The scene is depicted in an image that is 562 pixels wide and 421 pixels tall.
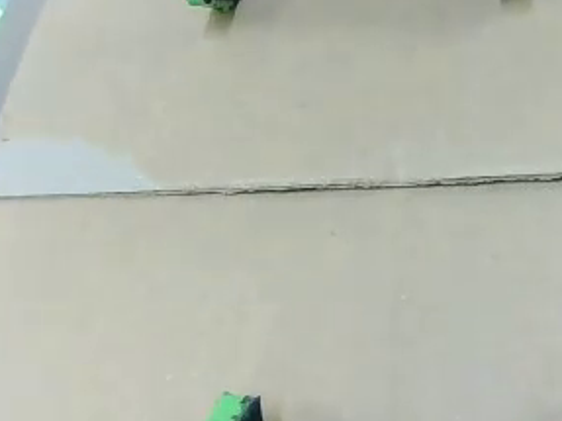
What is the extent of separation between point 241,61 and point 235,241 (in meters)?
0.060

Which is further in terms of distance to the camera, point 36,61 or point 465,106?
point 36,61

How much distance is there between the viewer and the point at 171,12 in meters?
0.232

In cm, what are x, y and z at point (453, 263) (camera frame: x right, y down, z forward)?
(4.0, 1.2, 16.2)

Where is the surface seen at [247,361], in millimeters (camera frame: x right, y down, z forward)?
(-9, 36, 167)

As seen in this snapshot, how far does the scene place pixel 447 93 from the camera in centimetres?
18.4

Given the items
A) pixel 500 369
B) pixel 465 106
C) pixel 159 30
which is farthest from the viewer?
pixel 159 30

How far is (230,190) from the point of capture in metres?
0.191

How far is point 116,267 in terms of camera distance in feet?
0.625

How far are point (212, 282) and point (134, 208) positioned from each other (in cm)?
3.5

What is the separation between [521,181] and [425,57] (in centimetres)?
4.8

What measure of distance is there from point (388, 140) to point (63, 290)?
9.8cm

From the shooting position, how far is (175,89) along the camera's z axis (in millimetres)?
214

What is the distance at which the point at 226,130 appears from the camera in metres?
0.200

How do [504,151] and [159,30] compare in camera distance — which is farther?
[159,30]

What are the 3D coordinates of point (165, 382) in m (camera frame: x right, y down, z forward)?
(-0.029, 0.042, 0.171)

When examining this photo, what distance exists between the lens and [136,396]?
0.171 metres

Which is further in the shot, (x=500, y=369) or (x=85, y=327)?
(x=85, y=327)

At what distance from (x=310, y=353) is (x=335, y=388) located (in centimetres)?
1.1

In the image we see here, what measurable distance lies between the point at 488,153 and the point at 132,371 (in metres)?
0.105

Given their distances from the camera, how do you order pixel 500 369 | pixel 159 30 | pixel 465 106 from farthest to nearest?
pixel 159 30 > pixel 465 106 > pixel 500 369

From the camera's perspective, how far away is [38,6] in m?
0.435

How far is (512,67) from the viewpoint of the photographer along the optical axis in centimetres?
18.1
